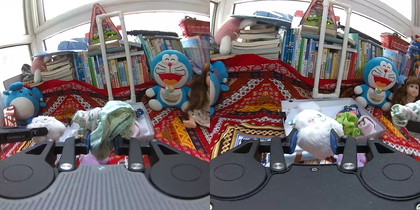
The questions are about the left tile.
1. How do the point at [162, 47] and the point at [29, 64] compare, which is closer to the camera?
The point at [162, 47]
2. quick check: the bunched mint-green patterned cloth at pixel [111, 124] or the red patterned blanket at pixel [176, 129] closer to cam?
The bunched mint-green patterned cloth
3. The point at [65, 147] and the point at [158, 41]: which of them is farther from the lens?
The point at [158, 41]
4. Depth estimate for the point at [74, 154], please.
7.0 cm
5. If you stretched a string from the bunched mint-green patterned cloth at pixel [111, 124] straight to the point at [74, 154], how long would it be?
4.8 cm
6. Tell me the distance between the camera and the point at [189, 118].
32.8 cm
